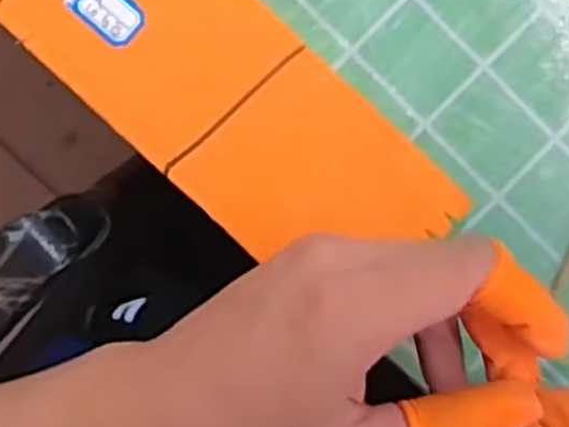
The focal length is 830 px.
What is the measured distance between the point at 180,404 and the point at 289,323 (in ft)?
0.147

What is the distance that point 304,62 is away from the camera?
352 mm

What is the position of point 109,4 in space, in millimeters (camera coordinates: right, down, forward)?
(-73, -88, 348)

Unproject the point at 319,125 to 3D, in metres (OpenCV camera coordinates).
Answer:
(0.015, -0.037, 0.350)

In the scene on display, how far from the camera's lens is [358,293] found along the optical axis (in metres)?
0.249

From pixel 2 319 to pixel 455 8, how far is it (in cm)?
26.8

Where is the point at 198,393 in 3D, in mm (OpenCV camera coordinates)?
(-26, 54, 267)

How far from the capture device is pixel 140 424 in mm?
278

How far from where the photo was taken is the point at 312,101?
351 mm

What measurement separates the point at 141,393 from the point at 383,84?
175 millimetres

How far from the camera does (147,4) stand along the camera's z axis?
0.349 m

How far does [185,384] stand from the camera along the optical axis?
0.272 m

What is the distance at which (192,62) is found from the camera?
1.153 feet

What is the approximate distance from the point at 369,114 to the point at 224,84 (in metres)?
0.063

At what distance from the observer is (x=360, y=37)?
373 millimetres

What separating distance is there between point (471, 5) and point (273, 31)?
9.4cm

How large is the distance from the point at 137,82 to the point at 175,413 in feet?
0.475

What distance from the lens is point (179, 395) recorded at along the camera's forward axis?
0.272 metres
